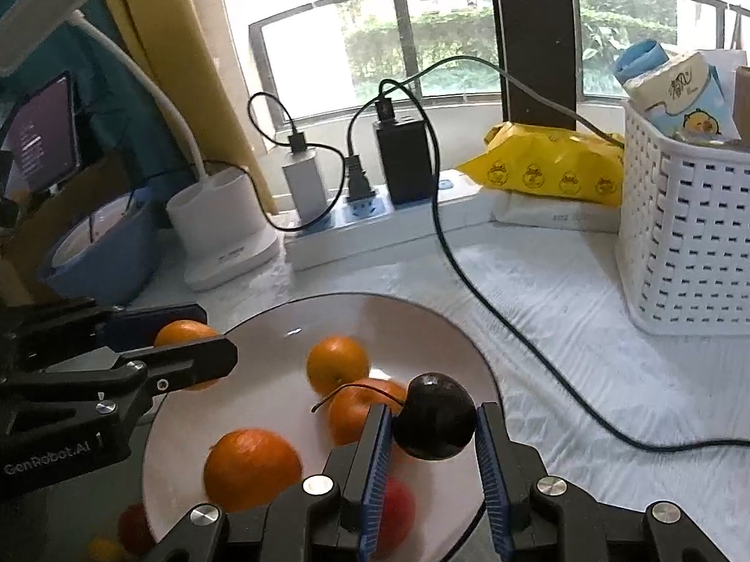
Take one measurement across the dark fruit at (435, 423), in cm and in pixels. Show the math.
Physical size ≈ 2.8 cm
Endpoints: (421, 459), (453, 379)
Size in pixels = √((453 - 421)² + (459 - 379)²) = 86 px
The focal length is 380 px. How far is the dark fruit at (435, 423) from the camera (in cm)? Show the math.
Depth = focal length × physical size / size in pixels = 380 × 2.8 / 86 = 12.4 cm
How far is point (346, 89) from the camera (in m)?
1.616
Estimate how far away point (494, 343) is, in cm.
21.4
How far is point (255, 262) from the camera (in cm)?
31.6
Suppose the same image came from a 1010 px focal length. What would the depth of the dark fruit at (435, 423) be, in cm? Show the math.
Depth = focal length × physical size / size in pixels = 1010 × 2.8 / 86 = 32.9 cm
